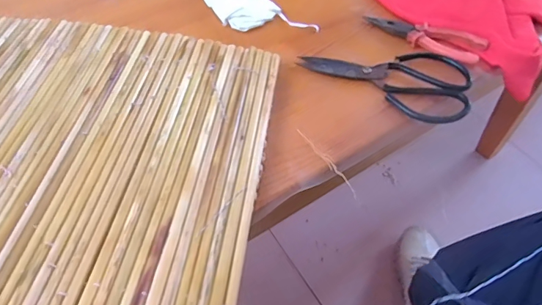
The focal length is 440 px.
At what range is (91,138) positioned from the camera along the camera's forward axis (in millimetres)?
438

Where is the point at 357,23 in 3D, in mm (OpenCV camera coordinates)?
(118, -176, 596)

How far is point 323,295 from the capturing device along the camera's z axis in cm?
81.8

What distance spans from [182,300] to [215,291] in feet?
0.089

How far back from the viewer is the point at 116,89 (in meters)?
0.485

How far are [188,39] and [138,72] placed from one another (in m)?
0.078

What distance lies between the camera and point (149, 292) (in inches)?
13.83

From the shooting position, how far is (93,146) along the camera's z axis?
43.2 cm

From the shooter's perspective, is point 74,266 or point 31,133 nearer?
point 74,266

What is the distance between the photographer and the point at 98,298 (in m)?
0.346

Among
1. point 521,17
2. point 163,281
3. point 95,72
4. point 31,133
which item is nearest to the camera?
point 163,281

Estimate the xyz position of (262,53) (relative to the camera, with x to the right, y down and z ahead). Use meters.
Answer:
(-0.011, -0.120, 0.523)

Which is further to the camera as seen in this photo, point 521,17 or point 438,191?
point 438,191

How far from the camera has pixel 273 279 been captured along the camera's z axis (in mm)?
828

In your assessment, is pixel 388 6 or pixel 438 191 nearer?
pixel 388 6

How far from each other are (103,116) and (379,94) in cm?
31.6

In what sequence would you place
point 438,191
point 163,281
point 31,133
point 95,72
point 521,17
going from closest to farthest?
point 163,281, point 31,133, point 95,72, point 521,17, point 438,191

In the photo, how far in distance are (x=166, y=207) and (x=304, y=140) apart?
0.546 ft

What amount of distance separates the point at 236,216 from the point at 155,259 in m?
0.079

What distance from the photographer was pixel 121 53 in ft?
1.706

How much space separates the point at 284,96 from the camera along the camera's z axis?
50.9 cm

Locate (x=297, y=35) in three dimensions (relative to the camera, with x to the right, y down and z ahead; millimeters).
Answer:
(35, -156, 577)

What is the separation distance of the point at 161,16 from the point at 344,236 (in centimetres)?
53.8
